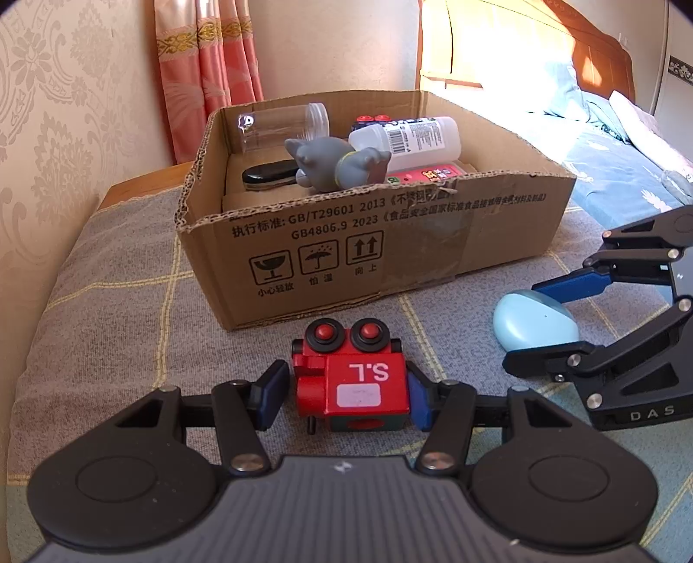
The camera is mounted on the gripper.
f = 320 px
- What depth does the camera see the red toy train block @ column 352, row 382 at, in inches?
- 5.0 inches
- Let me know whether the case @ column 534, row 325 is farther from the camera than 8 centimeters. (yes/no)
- Yes
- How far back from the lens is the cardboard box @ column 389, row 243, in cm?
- 16.6 centimeters
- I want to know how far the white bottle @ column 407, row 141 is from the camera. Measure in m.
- 0.234 meters
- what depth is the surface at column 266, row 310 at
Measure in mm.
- 175 millimeters
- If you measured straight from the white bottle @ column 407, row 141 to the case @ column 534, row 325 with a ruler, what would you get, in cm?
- 16.7 centimeters
